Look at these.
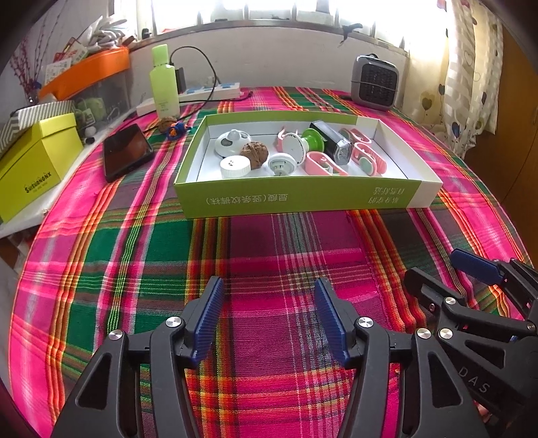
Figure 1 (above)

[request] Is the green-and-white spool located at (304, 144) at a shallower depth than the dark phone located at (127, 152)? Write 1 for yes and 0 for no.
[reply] 1
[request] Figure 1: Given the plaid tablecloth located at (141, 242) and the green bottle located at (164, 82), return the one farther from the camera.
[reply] The green bottle
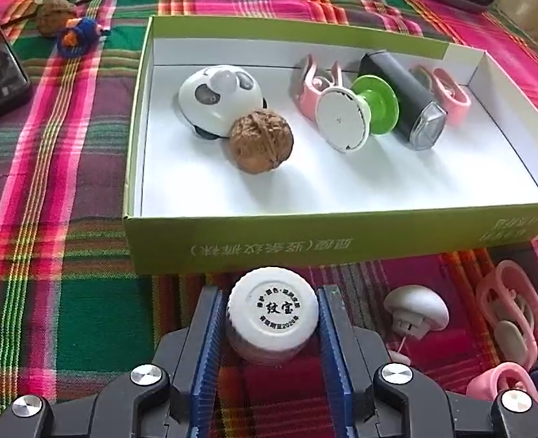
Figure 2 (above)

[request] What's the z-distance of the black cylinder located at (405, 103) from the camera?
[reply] 20.5 centimetres
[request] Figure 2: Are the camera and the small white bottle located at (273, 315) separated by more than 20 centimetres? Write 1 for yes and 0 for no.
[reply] 0
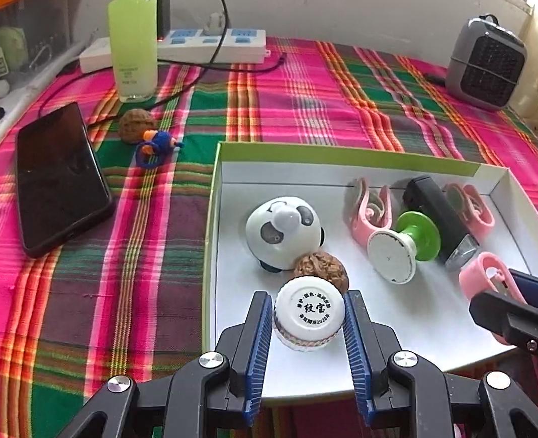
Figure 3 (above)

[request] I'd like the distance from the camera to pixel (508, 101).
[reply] 34.0 centimetres
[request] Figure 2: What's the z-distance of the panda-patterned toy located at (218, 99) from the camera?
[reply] 18.6 centimetres
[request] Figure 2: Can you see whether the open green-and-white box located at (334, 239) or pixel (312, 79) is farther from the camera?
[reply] Pixel (312, 79)
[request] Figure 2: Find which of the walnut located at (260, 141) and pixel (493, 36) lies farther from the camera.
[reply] Pixel (493, 36)
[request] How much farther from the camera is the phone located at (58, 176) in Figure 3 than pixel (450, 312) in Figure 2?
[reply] 3.6 centimetres
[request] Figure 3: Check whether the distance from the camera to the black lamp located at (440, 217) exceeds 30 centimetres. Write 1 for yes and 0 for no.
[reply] 0
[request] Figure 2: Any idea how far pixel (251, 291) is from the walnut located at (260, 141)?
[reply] 7.9 centimetres
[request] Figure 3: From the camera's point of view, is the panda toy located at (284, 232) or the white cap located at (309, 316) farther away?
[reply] The panda toy
